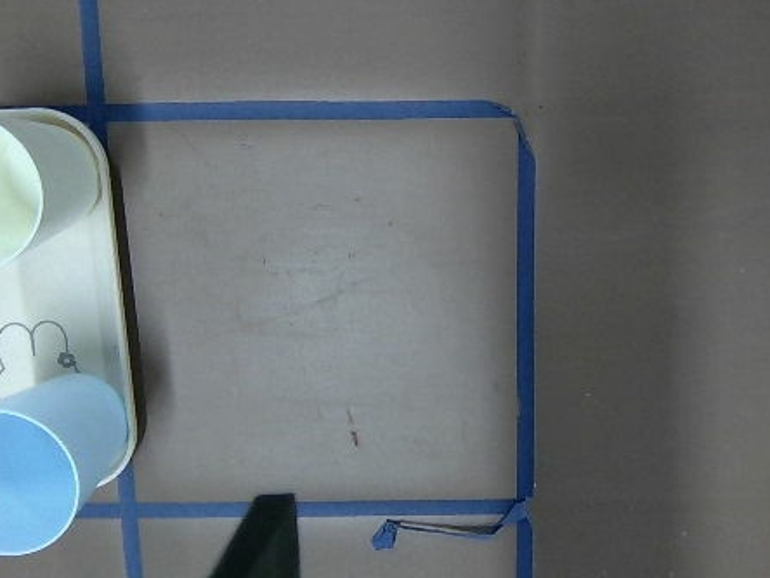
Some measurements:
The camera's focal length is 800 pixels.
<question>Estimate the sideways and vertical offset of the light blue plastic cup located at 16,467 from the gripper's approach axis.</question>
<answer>0.279 m left, 0.113 m down</answer>
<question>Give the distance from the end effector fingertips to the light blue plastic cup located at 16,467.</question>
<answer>roughly 0.408 m</answer>
